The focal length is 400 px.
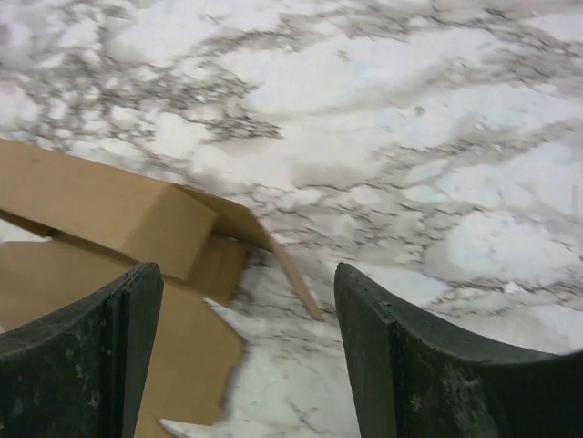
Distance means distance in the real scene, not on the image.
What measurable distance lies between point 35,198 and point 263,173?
16.0 cm

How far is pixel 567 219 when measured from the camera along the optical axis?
24.7cm

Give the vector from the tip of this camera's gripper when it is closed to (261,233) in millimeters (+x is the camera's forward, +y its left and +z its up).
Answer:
(108, 2, 11)

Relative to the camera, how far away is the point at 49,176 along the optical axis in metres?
0.243

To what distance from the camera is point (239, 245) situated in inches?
11.58

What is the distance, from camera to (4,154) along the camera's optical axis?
0.265 m

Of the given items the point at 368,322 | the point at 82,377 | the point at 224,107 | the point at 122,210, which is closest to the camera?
the point at 82,377

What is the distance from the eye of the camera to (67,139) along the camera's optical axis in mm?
381

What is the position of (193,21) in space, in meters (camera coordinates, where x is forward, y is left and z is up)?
(0.381, 0.097, 0.194)

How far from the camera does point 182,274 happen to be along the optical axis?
220mm

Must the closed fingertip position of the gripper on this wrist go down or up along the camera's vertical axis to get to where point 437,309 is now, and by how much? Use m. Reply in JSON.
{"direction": "down", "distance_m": 0.036}

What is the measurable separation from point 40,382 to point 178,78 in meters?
0.347

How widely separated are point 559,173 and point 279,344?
207mm

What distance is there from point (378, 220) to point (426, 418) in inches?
8.41

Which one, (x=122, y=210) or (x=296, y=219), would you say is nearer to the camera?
(x=122, y=210)

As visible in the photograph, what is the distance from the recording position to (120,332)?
0.333ft

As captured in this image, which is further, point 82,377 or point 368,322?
point 368,322

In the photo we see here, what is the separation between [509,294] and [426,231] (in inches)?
2.33

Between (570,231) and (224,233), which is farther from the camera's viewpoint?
(224,233)

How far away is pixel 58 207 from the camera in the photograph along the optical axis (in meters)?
0.227

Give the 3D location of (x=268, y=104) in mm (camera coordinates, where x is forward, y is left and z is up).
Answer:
(329, 20, 95)

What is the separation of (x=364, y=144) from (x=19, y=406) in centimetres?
26.9

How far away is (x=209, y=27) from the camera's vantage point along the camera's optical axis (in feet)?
1.224

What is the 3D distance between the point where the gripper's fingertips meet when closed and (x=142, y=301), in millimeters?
41

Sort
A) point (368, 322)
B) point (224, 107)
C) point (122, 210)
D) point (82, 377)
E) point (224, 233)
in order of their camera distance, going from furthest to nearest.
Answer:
point (224, 107) → point (224, 233) → point (122, 210) → point (368, 322) → point (82, 377)

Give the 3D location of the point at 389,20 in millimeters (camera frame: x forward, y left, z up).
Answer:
(321, -77, 158)

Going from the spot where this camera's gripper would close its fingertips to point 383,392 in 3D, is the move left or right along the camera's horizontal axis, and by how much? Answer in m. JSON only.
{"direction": "right", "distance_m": 0.038}
